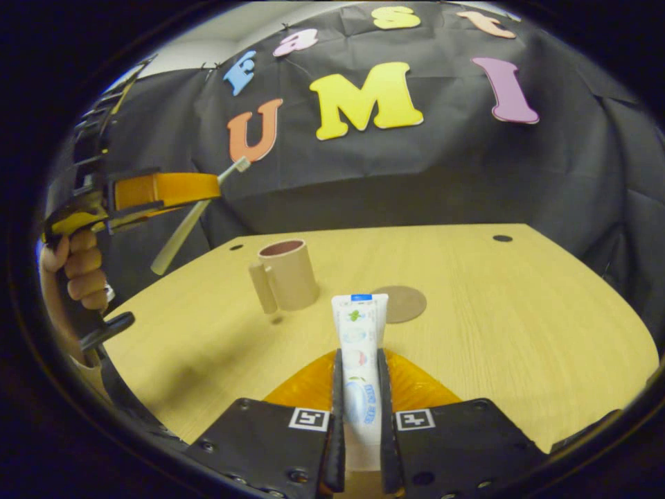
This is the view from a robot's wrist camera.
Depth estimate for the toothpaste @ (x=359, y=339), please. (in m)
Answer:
0.133 m.
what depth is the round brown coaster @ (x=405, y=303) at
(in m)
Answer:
0.269 m.
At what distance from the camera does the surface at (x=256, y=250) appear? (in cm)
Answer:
64.6 cm.
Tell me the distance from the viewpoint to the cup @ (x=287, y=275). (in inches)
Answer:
11.3 in.
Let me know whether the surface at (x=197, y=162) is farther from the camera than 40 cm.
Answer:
Yes.
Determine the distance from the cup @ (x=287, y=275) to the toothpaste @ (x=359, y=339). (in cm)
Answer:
17.3 cm.
